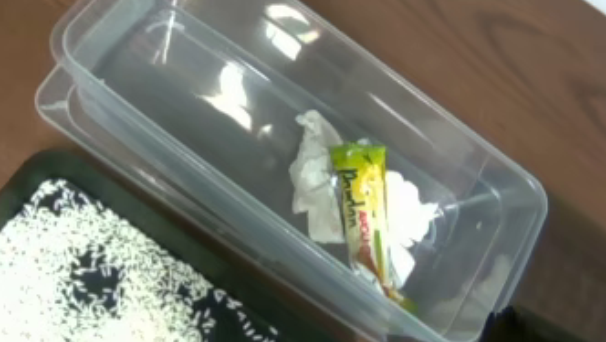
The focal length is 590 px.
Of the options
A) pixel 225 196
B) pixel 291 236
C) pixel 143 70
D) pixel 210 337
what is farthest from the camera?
pixel 143 70

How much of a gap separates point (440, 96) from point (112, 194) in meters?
0.301

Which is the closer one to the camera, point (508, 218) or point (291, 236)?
point (291, 236)

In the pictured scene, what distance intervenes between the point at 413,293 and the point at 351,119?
0.136 metres

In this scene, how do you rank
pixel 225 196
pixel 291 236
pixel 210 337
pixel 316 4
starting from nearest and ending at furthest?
1. pixel 291 236
2. pixel 225 196
3. pixel 210 337
4. pixel 316 4

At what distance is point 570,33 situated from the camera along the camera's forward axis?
62.1 centimetres

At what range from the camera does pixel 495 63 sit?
0.578 meters

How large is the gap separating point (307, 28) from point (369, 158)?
0.327ft

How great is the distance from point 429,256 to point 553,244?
132 millimetres

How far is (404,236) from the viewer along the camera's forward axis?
456 millimetres

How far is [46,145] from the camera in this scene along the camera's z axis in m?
0.413

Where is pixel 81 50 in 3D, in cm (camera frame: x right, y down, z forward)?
(-14.3, -7.7, 36.2)

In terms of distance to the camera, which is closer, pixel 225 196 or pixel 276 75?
pixel 225 196

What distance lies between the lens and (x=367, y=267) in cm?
43.4

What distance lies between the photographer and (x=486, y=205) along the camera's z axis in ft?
1.463

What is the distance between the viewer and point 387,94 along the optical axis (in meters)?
0.417

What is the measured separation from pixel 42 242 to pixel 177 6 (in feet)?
0.686

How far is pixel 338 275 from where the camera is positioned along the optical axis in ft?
1.241

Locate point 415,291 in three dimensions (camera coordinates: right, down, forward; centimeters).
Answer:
(8.0, 8.8, 45.8)

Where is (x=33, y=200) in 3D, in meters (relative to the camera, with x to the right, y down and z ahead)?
(-0.189, 0.021, 0.397)

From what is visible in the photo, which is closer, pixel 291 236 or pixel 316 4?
pixel 291 236

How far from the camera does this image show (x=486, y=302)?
0.391 meters

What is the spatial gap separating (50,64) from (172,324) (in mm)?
215
